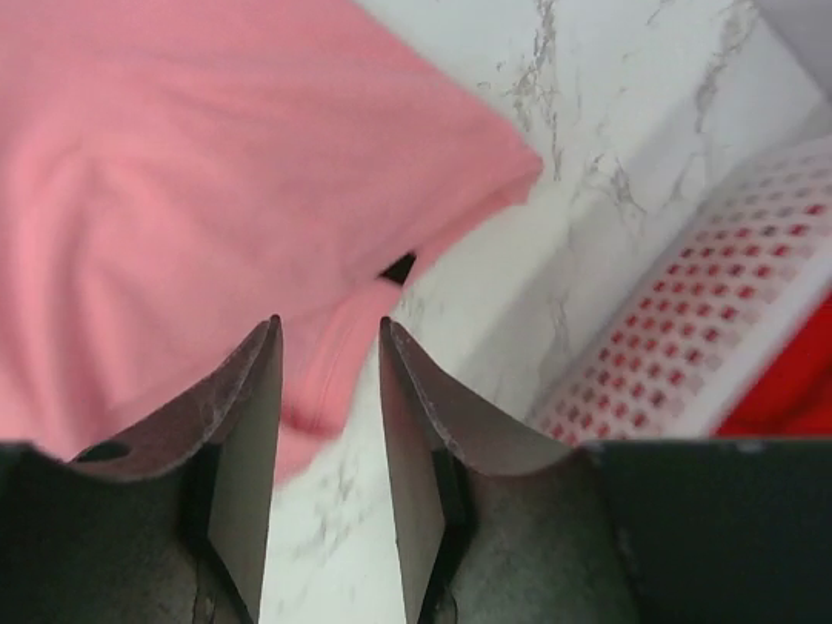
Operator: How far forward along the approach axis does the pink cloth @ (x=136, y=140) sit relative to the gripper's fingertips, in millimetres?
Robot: That'd be 108mm.
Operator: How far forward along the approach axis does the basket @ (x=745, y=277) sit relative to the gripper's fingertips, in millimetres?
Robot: That'd be 61mm.
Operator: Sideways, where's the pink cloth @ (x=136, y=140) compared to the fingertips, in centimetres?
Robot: 7.7cm to the left, more or less.
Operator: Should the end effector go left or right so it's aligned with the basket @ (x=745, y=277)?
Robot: Right.
